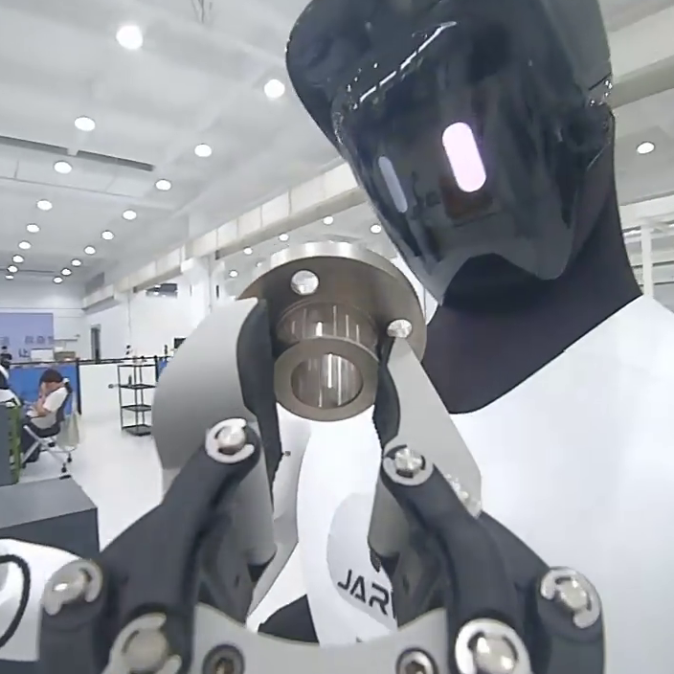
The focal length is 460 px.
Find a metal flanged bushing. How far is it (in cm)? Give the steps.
Pixel: (337, 300)
Edge pixels: (273, 349), (416, 297)
Span in the image = sqrt((416 - 273)^2 + (349 - 297)^2) = 152 px
Real span ≈ 4.3 cm
Distance = focal length * real span / span in the image = 460 * 4.3 / 152 = 13.0 cm
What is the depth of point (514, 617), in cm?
6.5
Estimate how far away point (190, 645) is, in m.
0.062
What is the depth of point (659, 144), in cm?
610.4
